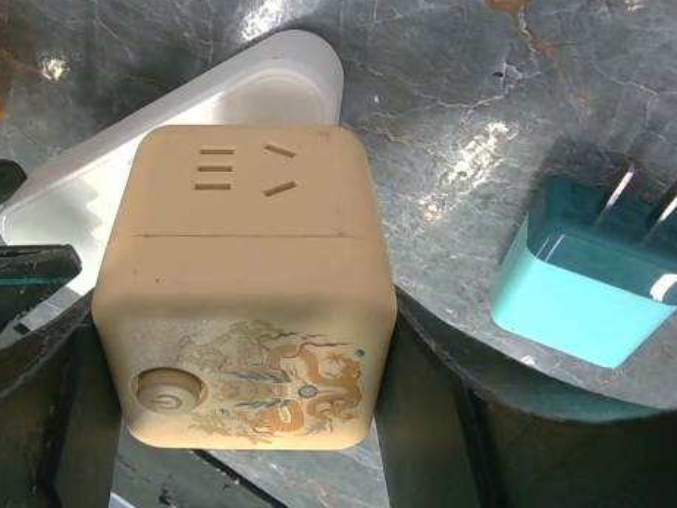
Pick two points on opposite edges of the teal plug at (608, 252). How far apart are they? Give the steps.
Actual size ~ 5.0 cm
Opposite edges: (569, 354), (631, 196)
Size in pixels = sqrt((631 - 569)**2 + (354 - 196)**2) = 170 px
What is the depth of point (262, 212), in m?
0.115
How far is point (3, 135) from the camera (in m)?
0.261
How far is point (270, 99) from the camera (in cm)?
15.8
